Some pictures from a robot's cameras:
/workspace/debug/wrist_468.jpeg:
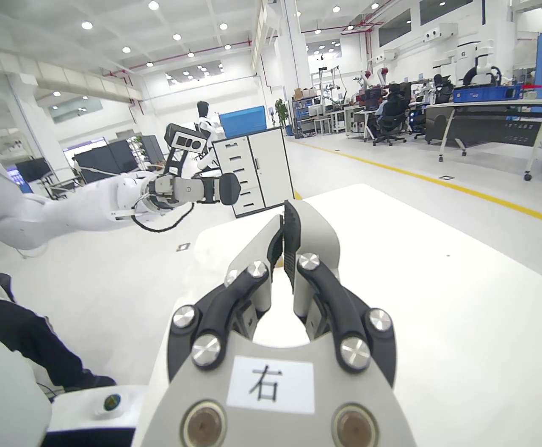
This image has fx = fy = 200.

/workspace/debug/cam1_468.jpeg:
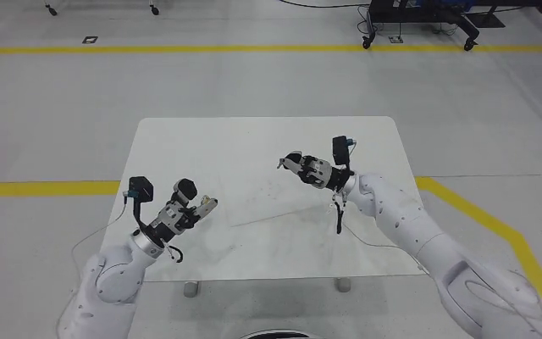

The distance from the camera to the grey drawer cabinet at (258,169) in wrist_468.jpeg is 2.17 m.
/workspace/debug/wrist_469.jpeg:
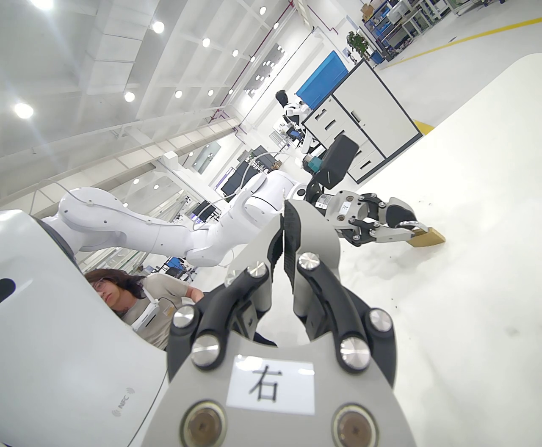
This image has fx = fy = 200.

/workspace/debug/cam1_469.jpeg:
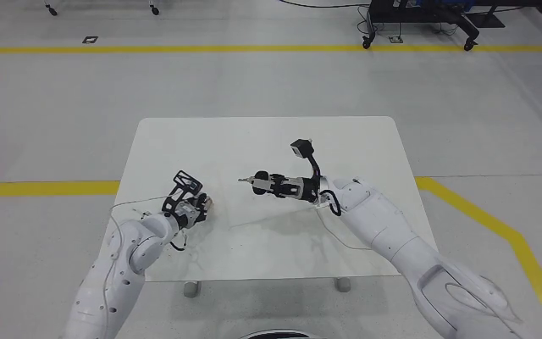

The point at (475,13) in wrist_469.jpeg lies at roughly 2.55 m from the camera.
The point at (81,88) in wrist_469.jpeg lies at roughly 2.74 m from the camera.
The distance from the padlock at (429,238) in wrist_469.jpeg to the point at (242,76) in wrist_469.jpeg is 6.78 m.
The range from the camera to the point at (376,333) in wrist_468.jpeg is 0.06 m.
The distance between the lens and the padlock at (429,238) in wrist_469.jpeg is 0.27 m.
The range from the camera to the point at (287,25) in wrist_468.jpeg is 4.29 m.
